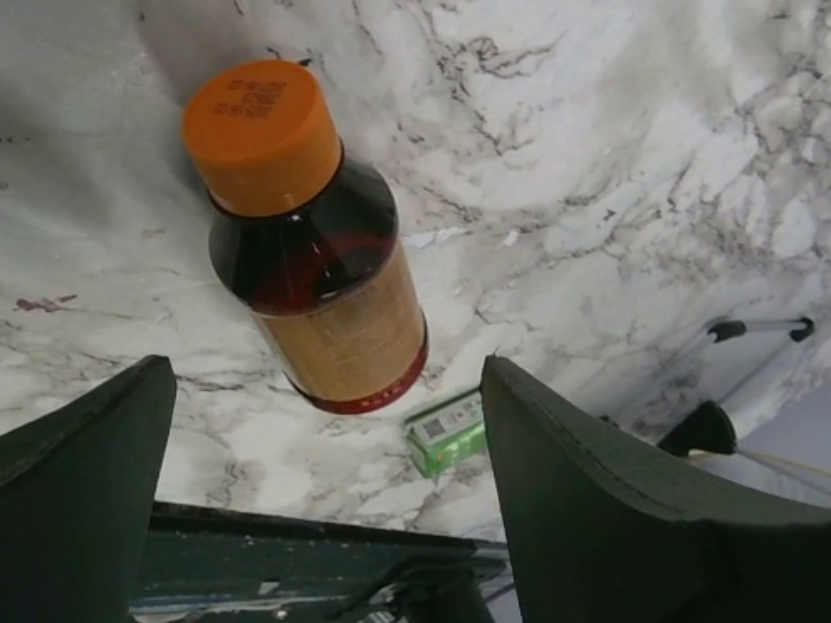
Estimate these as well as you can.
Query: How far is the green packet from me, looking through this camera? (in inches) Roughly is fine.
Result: 12
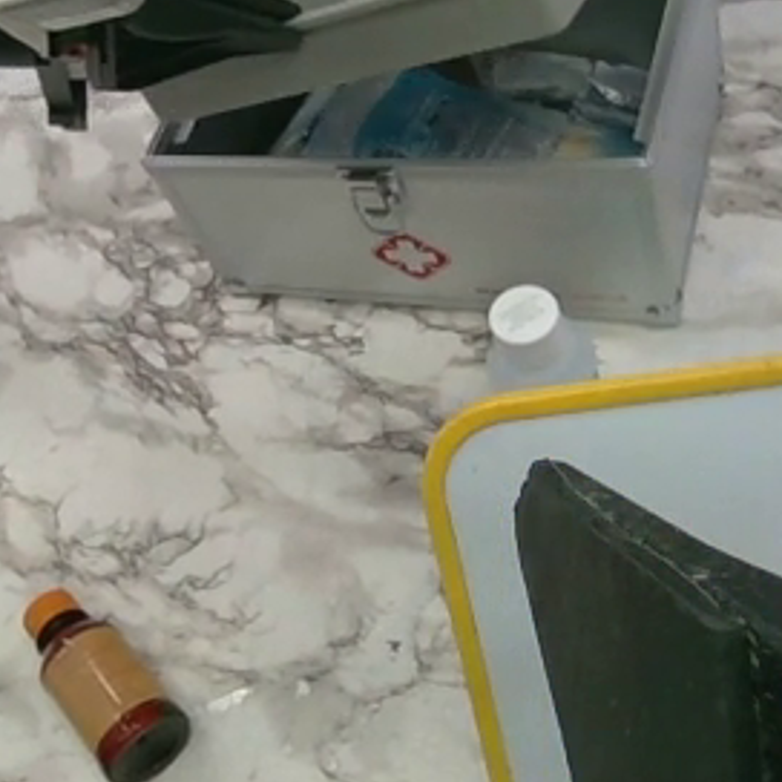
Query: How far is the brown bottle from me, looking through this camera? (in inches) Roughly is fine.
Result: 20
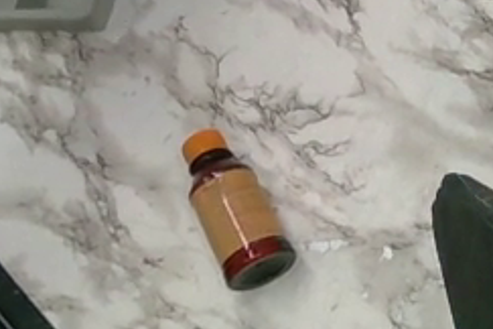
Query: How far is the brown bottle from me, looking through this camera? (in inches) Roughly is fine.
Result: 19
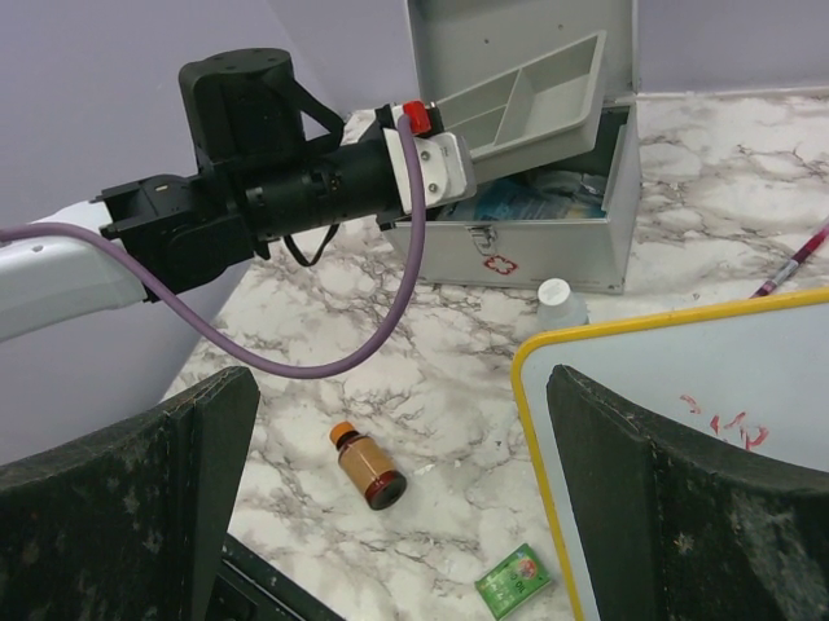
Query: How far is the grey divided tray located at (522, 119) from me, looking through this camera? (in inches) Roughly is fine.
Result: 20
